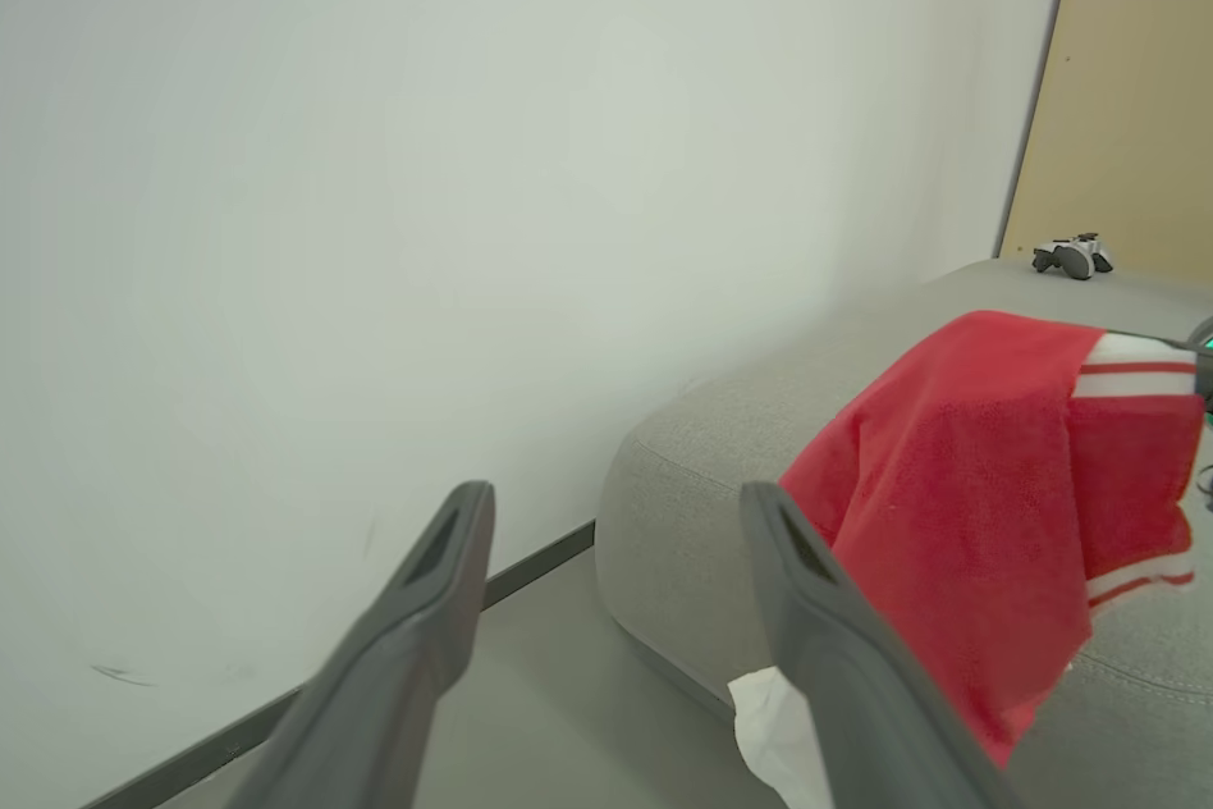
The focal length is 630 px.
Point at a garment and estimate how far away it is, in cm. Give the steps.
Pixel: (985, 484)
Edge pixels: (907, 353), (1125, 592)
Apparent size = sqrt((1125 - 907)^2 + (592 - 353)^2) = 323 px
Real size: about 12.1 cm
Depth = focal length * real size / apparent size = 630 * 12.1 / 323 = 23.6 cm
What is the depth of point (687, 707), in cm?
74.6
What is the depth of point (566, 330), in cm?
84.8
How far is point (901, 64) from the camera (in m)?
1.242
